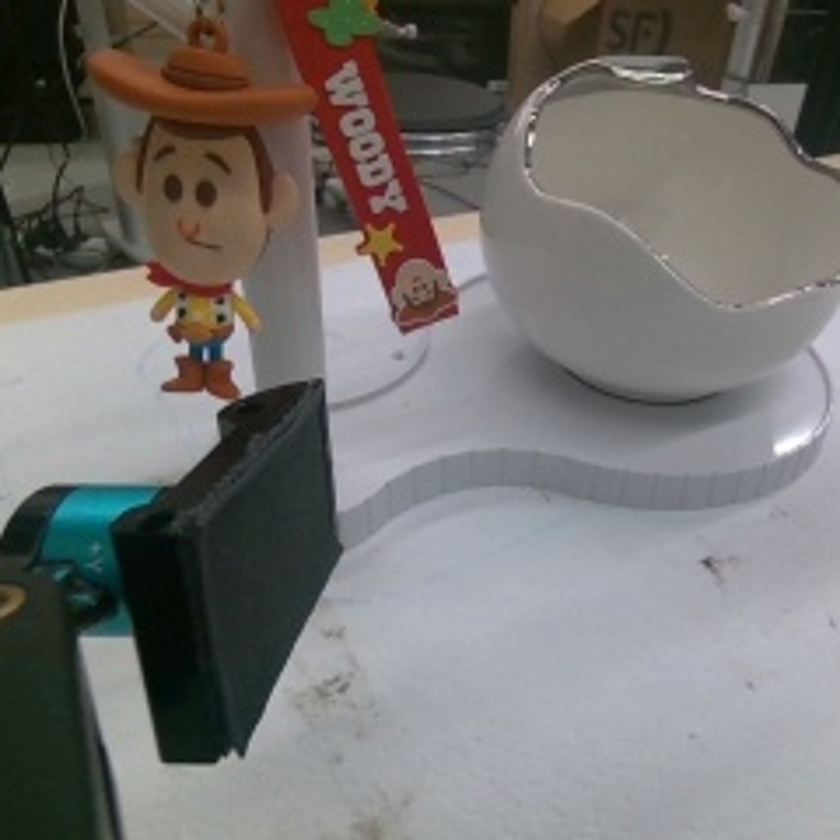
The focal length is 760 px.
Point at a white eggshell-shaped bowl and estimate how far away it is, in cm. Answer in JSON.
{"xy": [670, 225], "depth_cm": 33.1}
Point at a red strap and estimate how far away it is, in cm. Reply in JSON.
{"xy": [379, 173], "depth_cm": 17.3}
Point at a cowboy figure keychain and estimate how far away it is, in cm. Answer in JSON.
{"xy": [201, 225], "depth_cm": 15.1}
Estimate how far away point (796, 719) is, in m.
0.197
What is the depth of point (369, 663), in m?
0.198
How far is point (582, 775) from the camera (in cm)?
17.9
